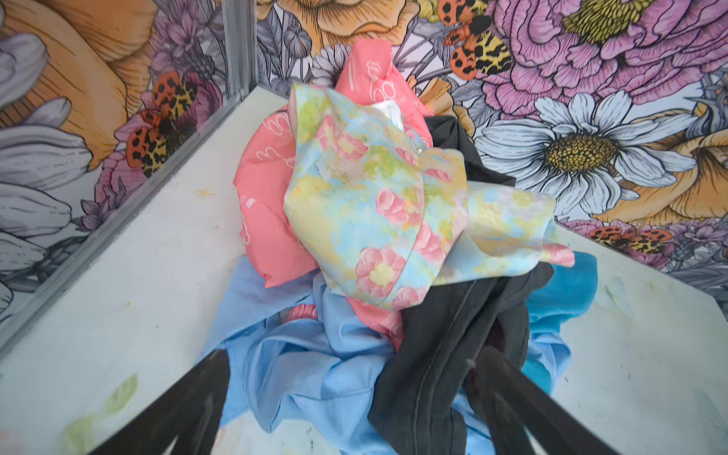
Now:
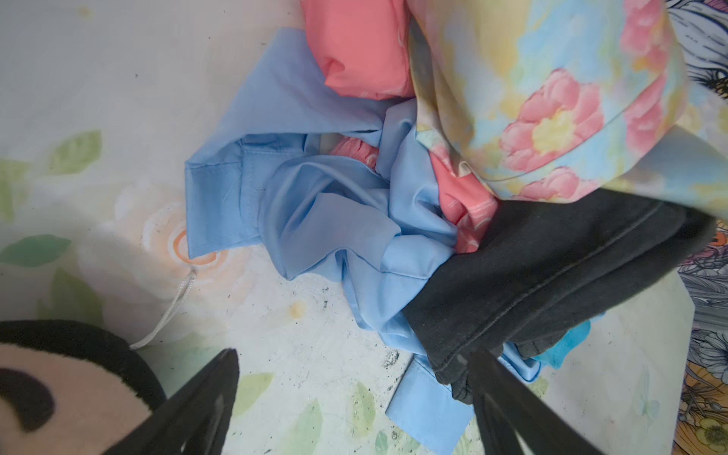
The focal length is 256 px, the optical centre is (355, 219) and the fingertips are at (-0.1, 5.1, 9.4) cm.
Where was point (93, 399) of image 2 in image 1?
out of view
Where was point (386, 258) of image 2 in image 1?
[331, 387]
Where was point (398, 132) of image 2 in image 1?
[319, 292]
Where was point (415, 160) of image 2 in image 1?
[334, 306]
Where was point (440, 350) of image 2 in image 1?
[406, 448]
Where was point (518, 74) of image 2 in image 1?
[343, 261]
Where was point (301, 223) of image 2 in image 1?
[267, 384]
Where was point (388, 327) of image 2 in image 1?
[359, 444]
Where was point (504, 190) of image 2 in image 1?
[386, 308]
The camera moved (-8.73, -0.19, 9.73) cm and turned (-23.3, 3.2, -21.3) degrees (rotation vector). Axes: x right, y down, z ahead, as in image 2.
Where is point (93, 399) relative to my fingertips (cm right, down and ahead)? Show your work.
Match in image 1: out of view, so can't triangulate
Depth by eye ≈ 9.9 cm
Right of the camera ≈ -10.1 cm
Down from the camera ≈ 6.5 cm
From the fingertips = (right, down, depth) - fingertips = (-10.1, 6.5, 9.9) - (-0.1, 5.1, 9.4) = (-10.0, 1.4, 0.5) cm
Would the fingertips close on that exact spot? no
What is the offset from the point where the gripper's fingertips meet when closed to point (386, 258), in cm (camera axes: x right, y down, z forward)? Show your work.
Match in image 1: (331, 387)
Lens distortion: small
Corrected for the turn = (331, 387) rotated by (23.3, -3.2, 21.3) degrees = (287, 248)
Parallax in x = 287 - 386 = -99 px
Pixels from centre = 287 - 355 = -68 px
Depth = (focal length · move right - pixels from centre · move ahead) / parallax = (256 · (-8.73) - (-68) · 9.73) / (-99) = (-2234.88 - (-661.64)) / (-99) = -1573.24 / (-99) = 15.9 cm
Right of the camera = (x - centre x) · depth / focal length = (386 - 355) · 15.9 / 256 = 1.9 cm
Down from the camera = (y - centre y) · depth / focal length = (258 - 219) · 15.9 / 256 = 2.4 cm
From the fingertips = (right, down, depth) - fingertips = (1.9, 2.4, 15.9) - (-0.1, 5.1, 9.4) = (2.0, -2.7, 6.5) cm
Would the fingertips close on that exact spot? no
